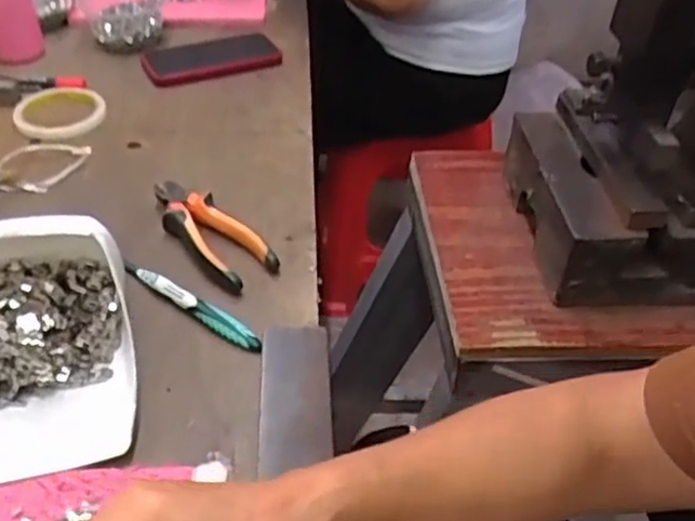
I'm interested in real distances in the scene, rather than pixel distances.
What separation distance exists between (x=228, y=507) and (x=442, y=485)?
122 mm

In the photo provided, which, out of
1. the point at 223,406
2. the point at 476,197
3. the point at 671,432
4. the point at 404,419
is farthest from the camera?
the point at 404,419

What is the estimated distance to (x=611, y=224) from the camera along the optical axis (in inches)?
23.66

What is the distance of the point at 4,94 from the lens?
788 mm

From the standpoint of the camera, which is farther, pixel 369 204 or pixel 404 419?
pixel 369 204

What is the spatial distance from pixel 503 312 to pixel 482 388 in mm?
70

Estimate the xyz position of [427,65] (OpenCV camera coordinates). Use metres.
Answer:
(0.141, -0.344, 1.235)

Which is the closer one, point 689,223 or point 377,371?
point 689,223

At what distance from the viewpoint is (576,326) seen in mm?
616

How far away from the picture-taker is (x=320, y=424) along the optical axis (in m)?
0.485

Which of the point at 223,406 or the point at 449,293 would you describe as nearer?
the point at 223,406

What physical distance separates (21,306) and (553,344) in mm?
425

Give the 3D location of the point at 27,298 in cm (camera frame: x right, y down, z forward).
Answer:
(-23.1, 2.8, 50.2)

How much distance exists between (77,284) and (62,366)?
0.070m

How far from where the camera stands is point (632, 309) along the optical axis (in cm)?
63.5

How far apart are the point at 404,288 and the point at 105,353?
0.488 m

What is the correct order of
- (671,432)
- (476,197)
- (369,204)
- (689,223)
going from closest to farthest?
(671,432) < (689,223) < (476,197) < (369,204)

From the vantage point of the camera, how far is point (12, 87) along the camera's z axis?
789mm

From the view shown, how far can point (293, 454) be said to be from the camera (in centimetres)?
46.6

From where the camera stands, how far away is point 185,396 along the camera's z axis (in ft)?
1.649

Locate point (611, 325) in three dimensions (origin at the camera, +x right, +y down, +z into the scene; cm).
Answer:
(22.9, 5.7, 61.8)

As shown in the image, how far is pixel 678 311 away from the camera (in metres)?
0.633

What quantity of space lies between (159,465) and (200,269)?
7.34 inches
